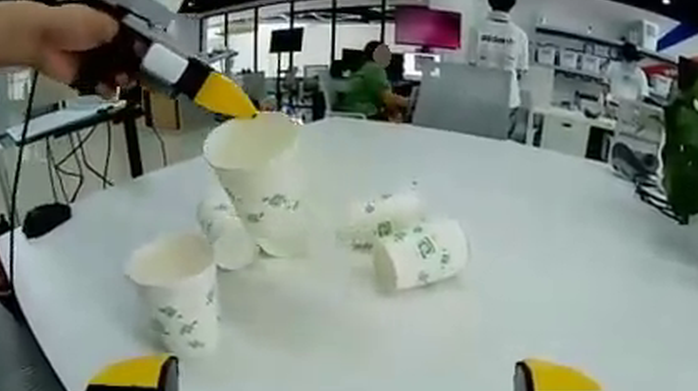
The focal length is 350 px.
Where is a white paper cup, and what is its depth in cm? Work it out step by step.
Location: (250, 153)
Edges: (224, 189), (302, 182)
Apparent size = sqrt((302 - 224)^2 + (189 - 182)^2) = 78 px
Real size: about 5.8 cm
Distance from the camera = focal length * real size / apparent size = 350 * 5.8 / 78 = 26.0 cm
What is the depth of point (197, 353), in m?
0.247
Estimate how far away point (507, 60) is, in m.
2.078
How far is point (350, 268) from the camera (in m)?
0.377
